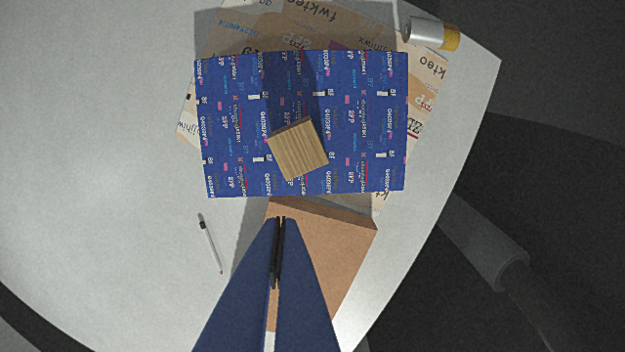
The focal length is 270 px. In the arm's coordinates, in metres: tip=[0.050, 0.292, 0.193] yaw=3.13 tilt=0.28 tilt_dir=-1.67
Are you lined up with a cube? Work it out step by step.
Cube: at (297, 148)
Going straight down, the gripper lands at: (293, 147)
Offset right in the picture ≈ 0.003 m
Offset up in the picture ≈ -0.001 m
Picture right, in the arm's axes = (cos(yaw), sin(yaw)) = (cos(3.13), sin(3.13)) = (-1.000, 0.012)
Picture up, in the arm's axes = (-sin(yaw), cos(yaw)) = (-0.012, -1.000)
Move = offset right × picture right + offset up × picture up = 0.003 × (-1.000, 0.012) + (-0.001) × (-0.012, -1.000) = (-0.003, 0.001) m
Goal = tip + move = (0.050, 0.292) + (-0.003, 0.001) = (0.047, 0.293) m
Length of the move = √((-0.003)² + 0.001²) = 0.003 m
Lined up (within 0.02 m)? 0.003 < 0.02, so yes
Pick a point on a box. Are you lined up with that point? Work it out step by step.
Box: at (326, 245)
Going straight down, the gripper lands at: (293, 147)
Offset right in the picture ≈ 0.036 m
Offset up in the picture ≈ -0.127 m
Picture right, in the arm's axes = (cos(yaw), sin(yaw)) = (cos(3.13), sin(3.13)) = (-1.000, 0.012)
Picture up, in the arm's axes = (-sin(yaw), cos(yaw)) = (-0.012, -1.000)
Move = offset right × picture right + offset up × picture up = 0.036 × (-1.000, 0.012) + (-0.127) × (-0.012, -1.000) = (-0.034, 0.127) m
Goal = tip + move = (0.050, 0.292) + (-0.034, 0.127) = (0.016, 0.419) m
Length of the move = √((-0.034)² + 0.127²) = 0.131 m
Lined up (within 0.02 m)? 0.131 ≥ 0.02, so no
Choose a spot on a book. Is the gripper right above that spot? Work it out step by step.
Book: at (293, 91)
Going straight down, the gripper lands at: (293, 147)
Offset right in the picture ≈ -0.002 m
Offset up in the picture ≈ 0.048 m
Picture right, in the arm's axes = (cos(yaw), sin(yaw)) = (cos(3.13), sin(3.13)) = (-1.000, 0.012)
Picture up, in the arm's axes = (-sin(yaw), cos(yaw)) = (-0.012, -1.000)
Move = offset right × picture right + offset up × picture up = -0.002 × (-1.000, 0.012) + 0.048 × (-0.012, -1.000) = (0.001, -0.048) m
Goal = tip + move = (0.050, 0.292) + (0.001, -0.048) = (0.051, 0.244) m
Length of the move = √(0.001² + (-0.048)²) = 0.048 m
Lined up (within 0.02 m)? 0.048 ≥ 0.02, so no
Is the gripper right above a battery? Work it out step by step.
Battery: at (430, 33)
Going straight down, the gripper lands at: (293, 147)
Offset right in the picture ≈ 0.141 m
Offset up in the picture ≈ 0.119 m
Picture right, in the arm's axes = (cos(yaw), sin(yaw)) = (cos(3.13), sin(3.13)) = (-1.000, 0.012)
Picture up, in the arm's axes = (-sin(yaw), cos(yaw)) = (-0.012, -1.000)
Move = offset right × picture right + offset up × picture up = 0.141 × (-1.000, 0.012) + 0.119 × (-0.012, -1.000) = (-0.142, -0.117) m
Goal = tip + move = (0.050, 0.292) + (-0.142, -0.117) = (-0.092, 0.175) m
Length of the move = √((-0.142)² + (-0.117)²) = 0.184 m
Lined up (within 0.02 m)? 0.184 ≥ 0.02, so no
